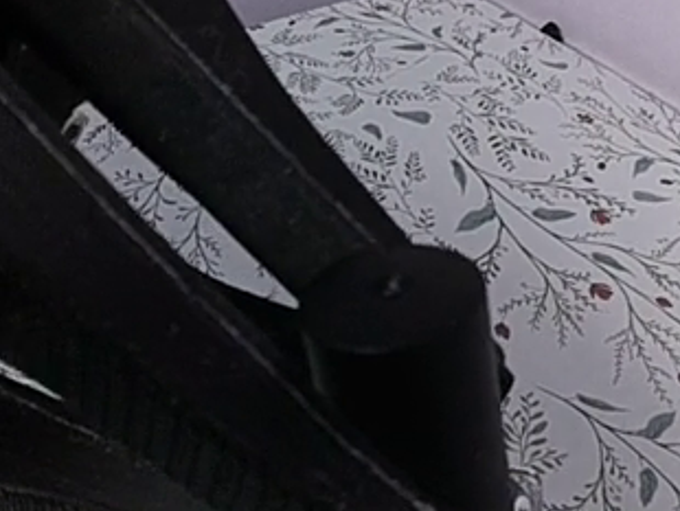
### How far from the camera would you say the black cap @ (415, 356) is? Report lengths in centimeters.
approx. 5.3 cm

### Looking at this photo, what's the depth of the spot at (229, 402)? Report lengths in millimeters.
approx. 51 mm

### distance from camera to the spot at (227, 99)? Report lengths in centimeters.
approx. 6.0 cm

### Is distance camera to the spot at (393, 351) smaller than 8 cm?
yes

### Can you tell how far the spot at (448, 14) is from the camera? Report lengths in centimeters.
approx. 73.0 cm

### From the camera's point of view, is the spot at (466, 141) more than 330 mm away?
yes

